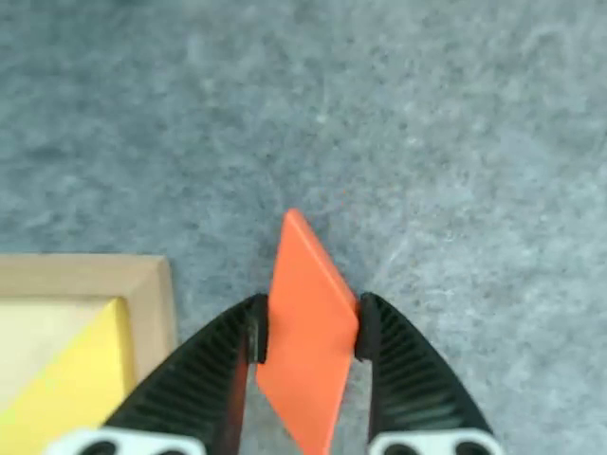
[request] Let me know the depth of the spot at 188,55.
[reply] 0.112 metres
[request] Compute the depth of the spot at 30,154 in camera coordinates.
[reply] 0.120 metres
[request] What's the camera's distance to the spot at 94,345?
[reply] 0.123 metres
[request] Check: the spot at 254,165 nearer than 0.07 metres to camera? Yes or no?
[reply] no
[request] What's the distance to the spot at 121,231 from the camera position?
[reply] 0.123 metres
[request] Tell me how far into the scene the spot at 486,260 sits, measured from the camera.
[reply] 0.120 metres
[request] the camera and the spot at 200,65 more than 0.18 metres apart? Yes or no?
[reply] no
